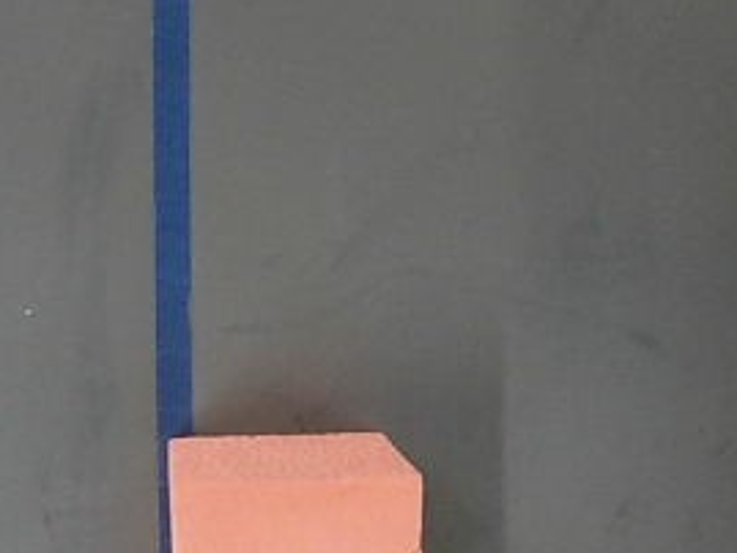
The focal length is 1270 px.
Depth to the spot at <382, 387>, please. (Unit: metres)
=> 0.354 metres
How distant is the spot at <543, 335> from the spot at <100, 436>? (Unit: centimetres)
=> 12.5 centimetres
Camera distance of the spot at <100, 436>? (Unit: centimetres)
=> 34.4 centimetres
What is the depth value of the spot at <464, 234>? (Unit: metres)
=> 0.355 metres
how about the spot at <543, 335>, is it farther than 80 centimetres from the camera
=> no
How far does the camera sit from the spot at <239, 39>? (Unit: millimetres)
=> 344 millimetres
